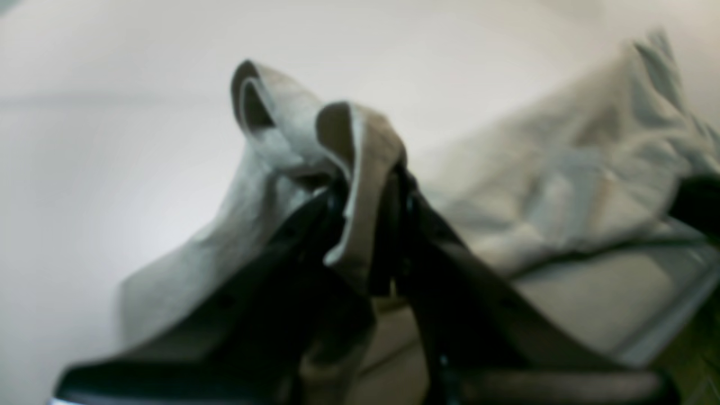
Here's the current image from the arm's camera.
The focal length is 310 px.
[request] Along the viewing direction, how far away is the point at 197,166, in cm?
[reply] 22.9
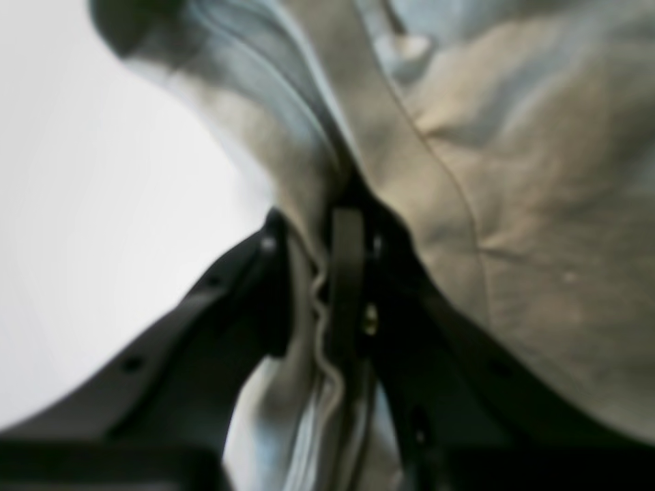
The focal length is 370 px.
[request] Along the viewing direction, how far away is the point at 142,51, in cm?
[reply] 11.2
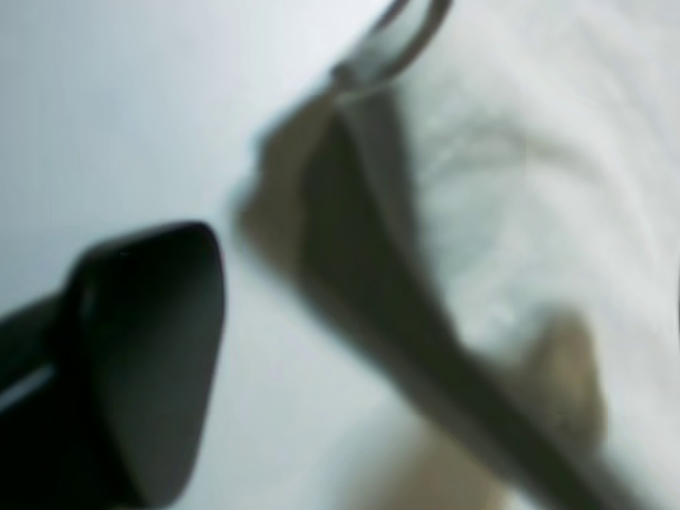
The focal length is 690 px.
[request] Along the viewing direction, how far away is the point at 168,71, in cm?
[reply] 12.8
